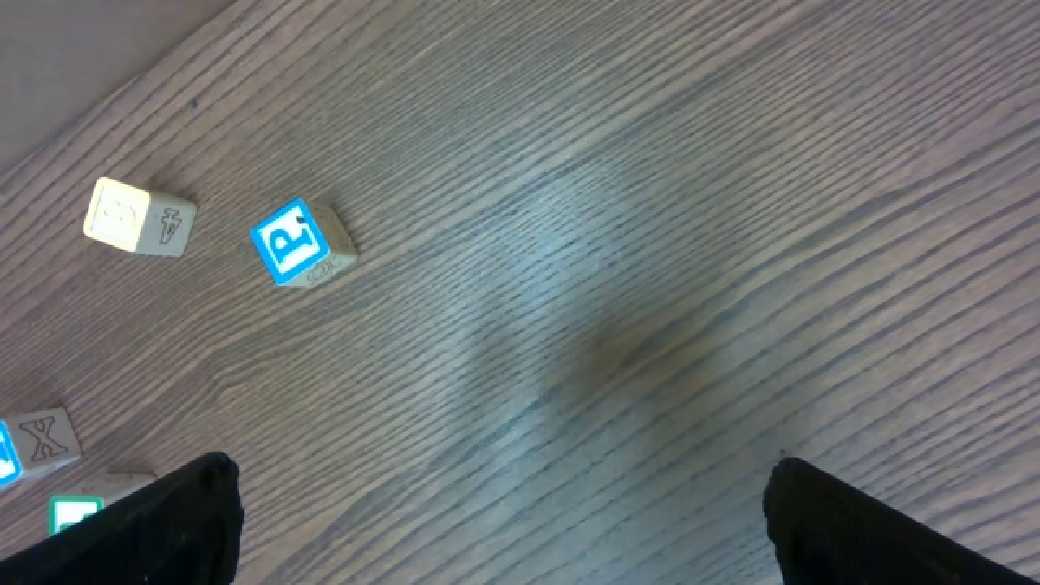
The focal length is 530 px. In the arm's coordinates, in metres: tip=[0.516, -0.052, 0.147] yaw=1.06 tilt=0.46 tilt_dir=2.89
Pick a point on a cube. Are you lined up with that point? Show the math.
Cube: at (138, 220)
Where the gripper would land: (557, 369)
Offset right in the picture ~ -0.194 m
Offset up in the picture ~ 0.069 m
Picture right, in the arm's axes = (cos(yaw), sin(yaw)) = (cos(1.06), sin(1.06)) = (0.489, 0.872)
Picture up, in the arm's axes = (-sin(yaw), cos(yaw)) = (-0.872, 0.489)
Move = offset right * picture right + offset up * picture up = -0.194 * (0.489, 0.872) + 0.069 * (-0.872, 0.489) = (-0.155, -0.135) m
Goal = tip + move = (0.516, -0.052) + (-0.155, -0.135) = (0.361, -0.187) m
Distance to move = sqrt((-0.155)**2 + (-0.135)**2) = 0.206 m
Lined up (within 0.02 m)? 0.206 >= 0.02, so no
